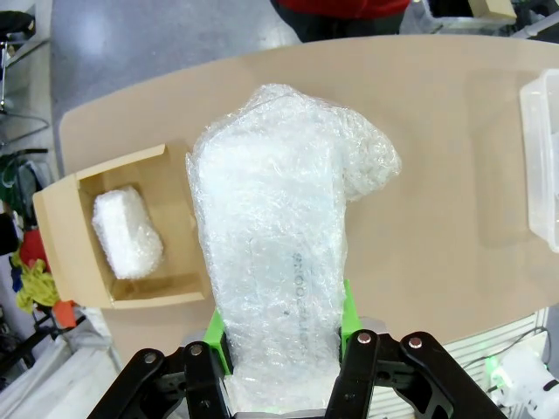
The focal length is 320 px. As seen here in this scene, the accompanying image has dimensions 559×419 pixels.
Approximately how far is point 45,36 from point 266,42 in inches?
55.75

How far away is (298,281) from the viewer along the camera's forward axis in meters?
0.111

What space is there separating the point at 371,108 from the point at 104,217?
1.544 feet

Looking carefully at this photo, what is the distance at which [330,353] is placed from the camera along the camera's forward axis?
12.1cm

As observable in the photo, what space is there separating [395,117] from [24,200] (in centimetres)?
174.6

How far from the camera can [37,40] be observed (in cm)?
132.6

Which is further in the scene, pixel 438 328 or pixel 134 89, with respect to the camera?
pixel 438 328

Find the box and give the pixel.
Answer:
(189, 209)

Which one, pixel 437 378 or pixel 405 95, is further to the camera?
pixel 405 95

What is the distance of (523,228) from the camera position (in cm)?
50.9

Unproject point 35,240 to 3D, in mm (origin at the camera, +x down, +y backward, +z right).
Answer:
(132, -1297, -1290)

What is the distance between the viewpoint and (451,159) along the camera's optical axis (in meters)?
0.497

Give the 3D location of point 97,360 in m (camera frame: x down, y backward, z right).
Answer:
(0.863, -1.526, -1.102)

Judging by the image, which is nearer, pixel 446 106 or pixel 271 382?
pixel 271 382

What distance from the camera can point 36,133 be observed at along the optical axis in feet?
4.681

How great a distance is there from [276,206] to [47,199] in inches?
24.26

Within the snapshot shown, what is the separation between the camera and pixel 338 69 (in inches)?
18.93

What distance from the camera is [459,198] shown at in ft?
1.668
